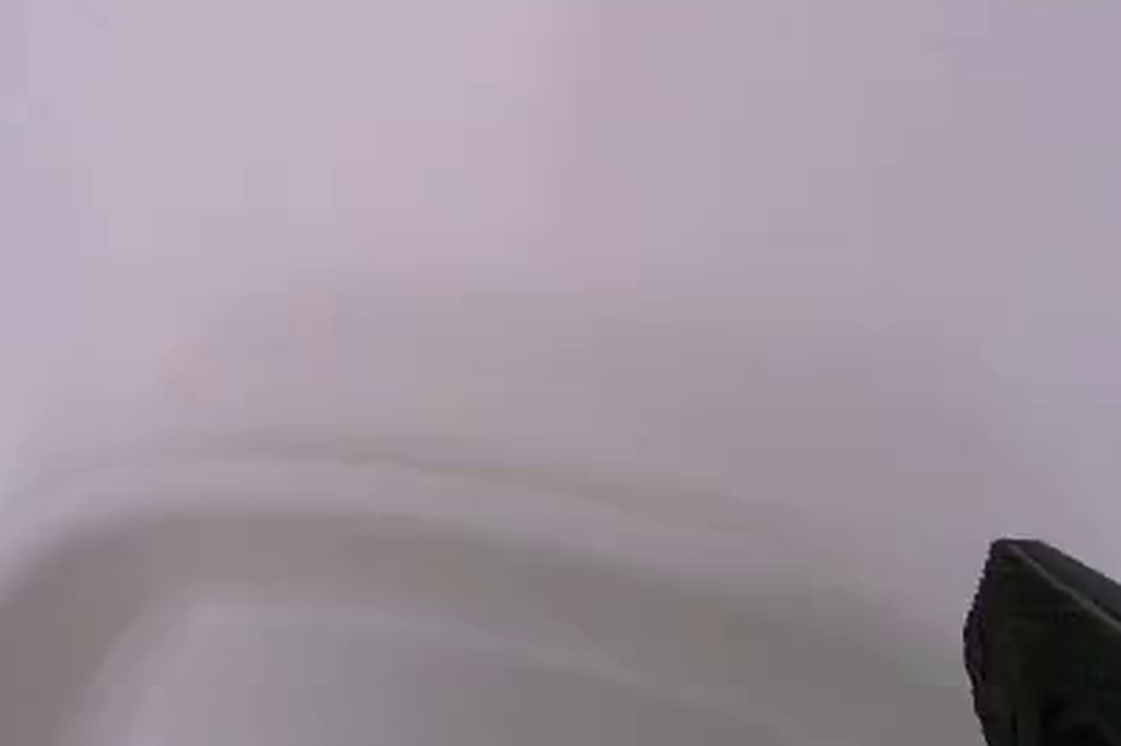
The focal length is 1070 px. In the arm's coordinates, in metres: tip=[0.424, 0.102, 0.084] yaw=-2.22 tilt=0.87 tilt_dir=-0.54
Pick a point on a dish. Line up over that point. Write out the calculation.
Dish: at (463, 698)
Going straight down, the gripper lands at: (553, 646)
Offset right in the picture: about -0.017 m
Offset up in the picture: about -0.009 m
Picture right, in the arm's axes = (cos(yaw), sin(yaw)) = (cos(-2.22), sin(-2.22)) = (-0.605, -0.797)
Picture up, in the arm's axes = (-sin(yaw), cos(yaw)) = (0.797, -0.605)
Move = offset right * picture right + offset up * picture up = -0.017 * (-0.605, -0.797) + (-0.009) * (0.797, -0.605) = (0.003, 0.019) m
Target = tip + move = (0.424, 0.102) + (0.003, 0.019) = (0.427, 0.121) m
Distance to move = sqrt(0.003^2 + 0.019^2) = 0.019 m
Already lined up (within 0.02 m)? 0.019 < 0.02, so yes
